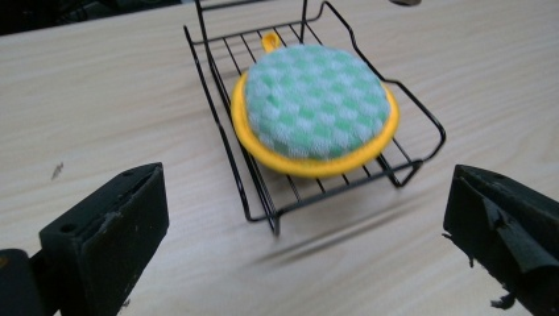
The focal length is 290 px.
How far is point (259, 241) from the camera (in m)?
0.205
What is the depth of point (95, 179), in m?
0.230
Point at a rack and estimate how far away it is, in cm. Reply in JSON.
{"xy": [288, 187], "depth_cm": 23.0}
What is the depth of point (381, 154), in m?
0.249
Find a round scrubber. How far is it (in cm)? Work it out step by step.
Pixel: (315, 107)
Opposite edges: (233, 91), (393, 132)
Span in pixels = sqrt((393 - 233)**2 + (132 - 91)**2) = 165 px
Real span ~ 11.6 cm
Distance = focal length * real span / span in pixels = 290 * 11.6 / 165 = 20.4 cm
